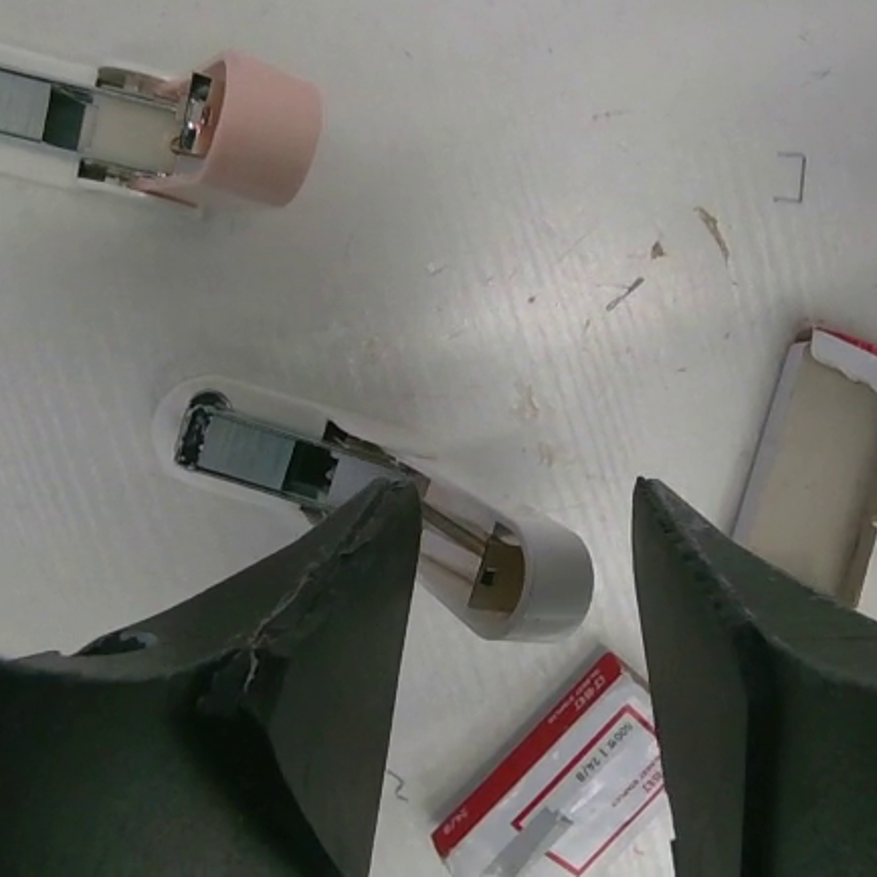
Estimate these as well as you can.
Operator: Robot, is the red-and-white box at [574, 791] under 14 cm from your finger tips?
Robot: Yes.
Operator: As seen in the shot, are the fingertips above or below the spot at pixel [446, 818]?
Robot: Above.
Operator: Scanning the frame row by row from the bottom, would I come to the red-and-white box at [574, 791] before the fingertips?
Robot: Yes.
